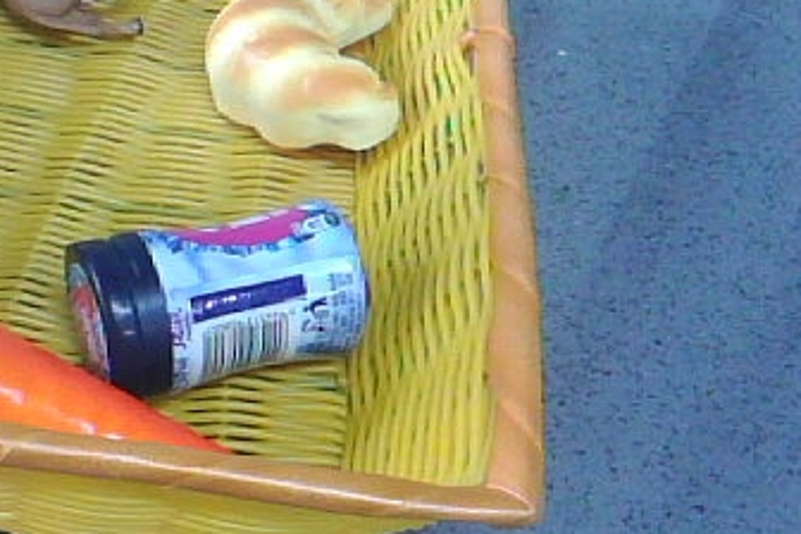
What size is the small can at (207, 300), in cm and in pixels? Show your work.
Physical size ≈ 8.3 cm
Endpoints: (80, 326), (362, 269)
Size in pixels = sqrt((362 - 80)^2 + (326 - 269)^2) = 288 px
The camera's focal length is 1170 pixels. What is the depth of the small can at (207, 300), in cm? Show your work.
Depth = focal length * physical size / size in pixels = 1170 * 8.3 / 288 = 33.7 cm
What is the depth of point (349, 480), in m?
0.253
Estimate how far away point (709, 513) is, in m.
0.361
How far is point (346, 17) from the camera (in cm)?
47.7
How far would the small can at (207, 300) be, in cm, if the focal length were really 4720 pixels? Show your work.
Depth = focal length * physical size / size in pixels = 4720 * 8.3 / 288 = 136.0 cm
